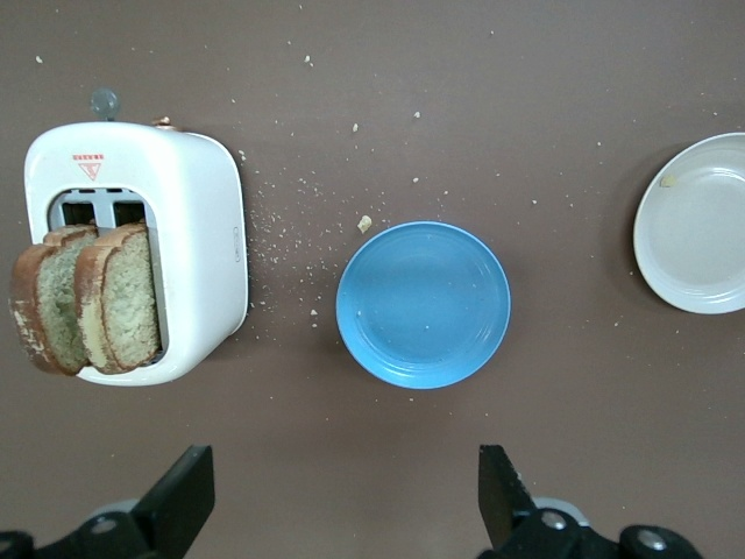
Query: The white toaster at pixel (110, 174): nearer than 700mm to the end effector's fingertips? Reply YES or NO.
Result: YES
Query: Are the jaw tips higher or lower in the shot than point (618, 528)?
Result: higher
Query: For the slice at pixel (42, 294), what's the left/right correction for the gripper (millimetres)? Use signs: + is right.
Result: -221
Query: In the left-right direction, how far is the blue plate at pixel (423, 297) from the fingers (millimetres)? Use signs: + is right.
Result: +64
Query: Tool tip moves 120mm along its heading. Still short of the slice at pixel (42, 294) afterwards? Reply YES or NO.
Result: YES
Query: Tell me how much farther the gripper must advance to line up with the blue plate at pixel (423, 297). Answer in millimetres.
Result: 369
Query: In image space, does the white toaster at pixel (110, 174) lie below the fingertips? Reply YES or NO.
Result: NO
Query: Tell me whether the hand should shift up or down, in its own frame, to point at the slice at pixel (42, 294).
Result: up
